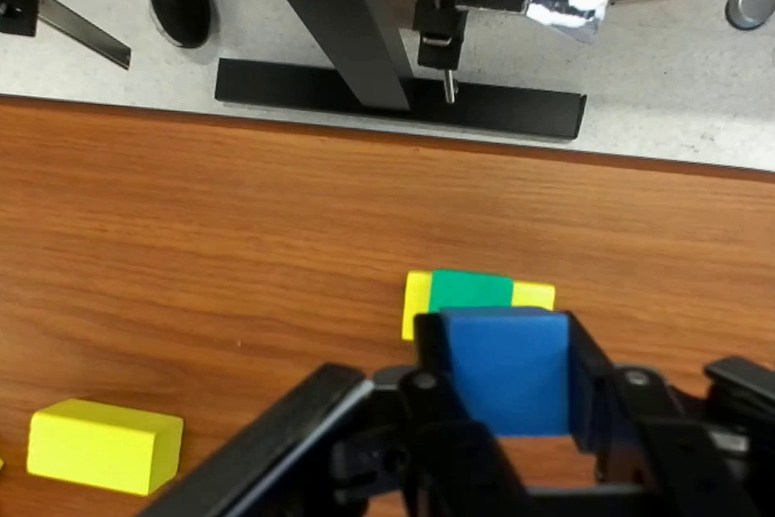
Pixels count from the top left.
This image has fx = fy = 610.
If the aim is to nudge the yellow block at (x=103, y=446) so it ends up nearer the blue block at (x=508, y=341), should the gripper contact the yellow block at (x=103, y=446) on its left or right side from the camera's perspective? left
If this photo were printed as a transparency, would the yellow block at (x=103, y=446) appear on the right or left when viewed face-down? right
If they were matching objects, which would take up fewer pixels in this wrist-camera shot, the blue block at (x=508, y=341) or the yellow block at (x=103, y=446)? the yellow block
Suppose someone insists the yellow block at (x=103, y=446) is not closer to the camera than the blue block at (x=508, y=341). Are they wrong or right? right
